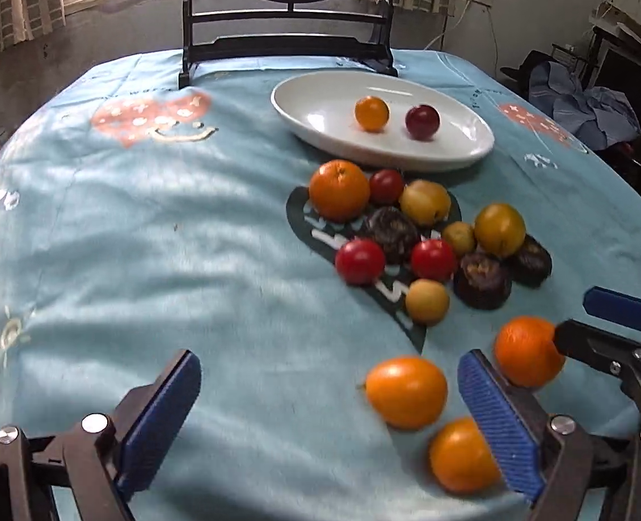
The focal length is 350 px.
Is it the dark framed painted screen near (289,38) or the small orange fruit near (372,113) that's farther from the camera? dark framed painted screen
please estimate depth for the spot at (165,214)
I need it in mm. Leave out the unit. 250
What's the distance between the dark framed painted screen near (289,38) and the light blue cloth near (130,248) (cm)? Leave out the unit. 47.3
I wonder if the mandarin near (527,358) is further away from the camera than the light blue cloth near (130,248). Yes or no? no
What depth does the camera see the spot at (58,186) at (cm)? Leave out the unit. 26.0
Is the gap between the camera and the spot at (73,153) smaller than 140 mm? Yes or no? no
